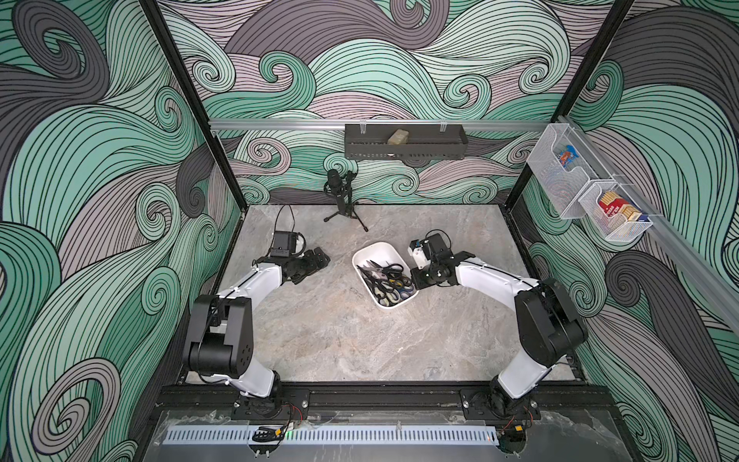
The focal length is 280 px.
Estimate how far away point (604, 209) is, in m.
0.69
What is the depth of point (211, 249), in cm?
103.6
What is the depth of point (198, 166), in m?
0.95
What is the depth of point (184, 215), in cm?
87.9
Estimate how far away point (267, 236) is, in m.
1.13
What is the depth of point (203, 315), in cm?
92.5
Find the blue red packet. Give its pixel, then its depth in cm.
(569, 153), 84.8 cm
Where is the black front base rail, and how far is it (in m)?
(385, 399), 0.772 m
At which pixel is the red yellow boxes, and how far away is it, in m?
(611, 203), 0.674 m
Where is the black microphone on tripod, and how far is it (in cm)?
(339, 184), 98.2 cm
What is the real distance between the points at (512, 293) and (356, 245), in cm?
66.2
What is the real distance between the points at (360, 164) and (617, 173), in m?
0.79
